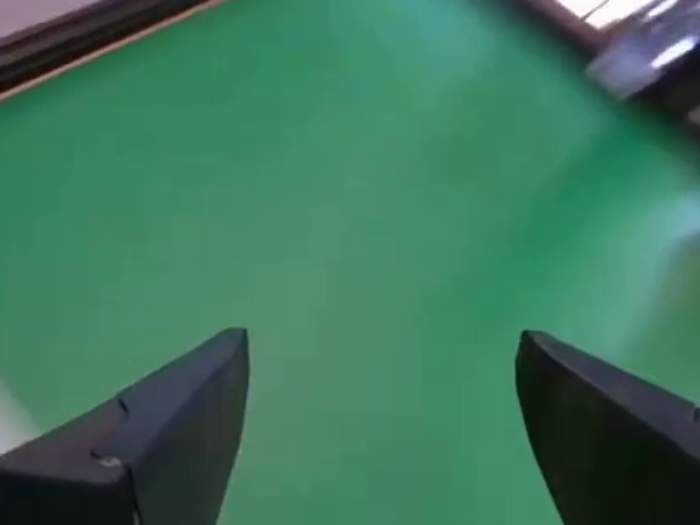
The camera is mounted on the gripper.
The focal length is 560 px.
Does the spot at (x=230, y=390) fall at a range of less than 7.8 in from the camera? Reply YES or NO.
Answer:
YES
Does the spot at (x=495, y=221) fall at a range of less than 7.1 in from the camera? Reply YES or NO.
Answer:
NO
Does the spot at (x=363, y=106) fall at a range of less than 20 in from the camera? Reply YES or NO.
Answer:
YES
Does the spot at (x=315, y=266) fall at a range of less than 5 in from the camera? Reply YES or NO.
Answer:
NO
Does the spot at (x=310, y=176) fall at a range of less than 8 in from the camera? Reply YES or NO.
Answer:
NO
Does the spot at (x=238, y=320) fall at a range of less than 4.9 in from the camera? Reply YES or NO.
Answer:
NO
